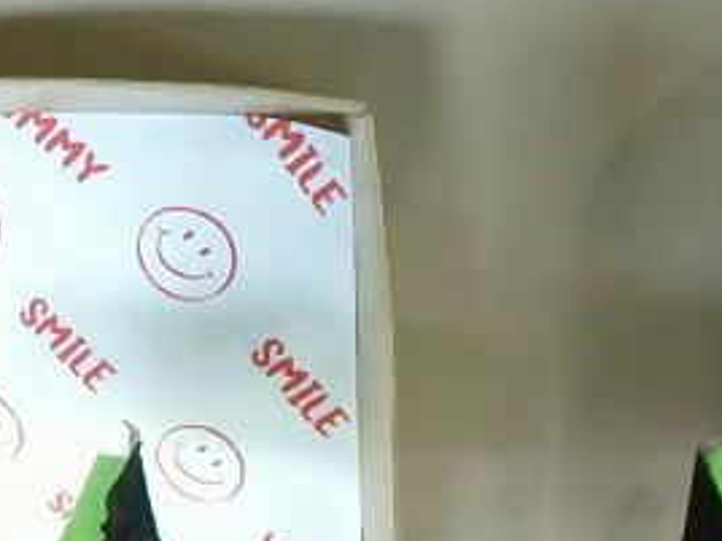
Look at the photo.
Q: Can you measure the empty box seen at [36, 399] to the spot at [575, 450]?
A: roughly 10.3 centimetres
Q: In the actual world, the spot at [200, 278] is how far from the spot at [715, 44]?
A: roughly 9.4 centimetres
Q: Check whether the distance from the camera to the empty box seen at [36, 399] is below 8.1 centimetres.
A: no
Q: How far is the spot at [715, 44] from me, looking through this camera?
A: roughly 14.3 centimetres
